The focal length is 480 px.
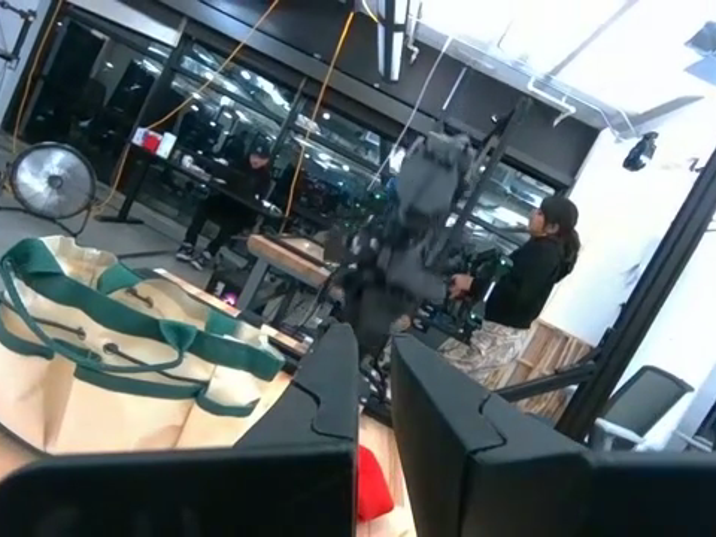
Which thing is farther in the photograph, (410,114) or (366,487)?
(410,114)

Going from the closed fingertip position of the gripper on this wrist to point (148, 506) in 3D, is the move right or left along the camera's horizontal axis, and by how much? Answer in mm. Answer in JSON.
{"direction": "left", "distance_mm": 22}

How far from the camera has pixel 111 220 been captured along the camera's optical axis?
13.871 feet

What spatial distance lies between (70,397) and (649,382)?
2.955m

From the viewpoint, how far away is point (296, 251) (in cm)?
216.1

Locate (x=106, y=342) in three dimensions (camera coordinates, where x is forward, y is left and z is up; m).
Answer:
(0.314, 0.167, -0.049)

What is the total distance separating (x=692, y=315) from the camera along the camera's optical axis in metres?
3.872

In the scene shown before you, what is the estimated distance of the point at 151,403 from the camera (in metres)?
0.323

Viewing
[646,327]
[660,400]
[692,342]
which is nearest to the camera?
[646,327]

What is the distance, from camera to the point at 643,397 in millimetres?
2607

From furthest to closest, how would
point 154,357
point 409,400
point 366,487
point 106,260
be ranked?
point 366,487 > point 106,260 > point 154,357 > point 409,400

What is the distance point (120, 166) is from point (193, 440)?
193.27 inches

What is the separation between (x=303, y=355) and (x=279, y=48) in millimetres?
4486

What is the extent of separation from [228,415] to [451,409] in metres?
0.312

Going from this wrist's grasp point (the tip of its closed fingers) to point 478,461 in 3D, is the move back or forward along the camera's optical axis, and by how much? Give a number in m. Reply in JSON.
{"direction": "back", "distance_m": 0.049}

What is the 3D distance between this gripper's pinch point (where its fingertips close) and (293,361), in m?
0.692

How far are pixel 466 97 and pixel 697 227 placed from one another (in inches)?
164.94

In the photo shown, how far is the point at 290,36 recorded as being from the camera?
463.3 centimetres

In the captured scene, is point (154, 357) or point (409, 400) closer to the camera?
point (409, 400)

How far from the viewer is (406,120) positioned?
15.086 ft

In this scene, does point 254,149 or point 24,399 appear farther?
point 254,149

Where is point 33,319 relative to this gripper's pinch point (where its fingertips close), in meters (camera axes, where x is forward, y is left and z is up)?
(0.193, 0.216, -0.013)

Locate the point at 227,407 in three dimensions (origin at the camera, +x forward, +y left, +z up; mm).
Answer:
(347, 95, -101)

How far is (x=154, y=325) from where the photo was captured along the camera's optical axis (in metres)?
0.323

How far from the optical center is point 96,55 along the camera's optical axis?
4.591m

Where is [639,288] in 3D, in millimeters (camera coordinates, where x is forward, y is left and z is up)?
(744, -428, -31)

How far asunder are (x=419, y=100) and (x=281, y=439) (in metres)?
4.843
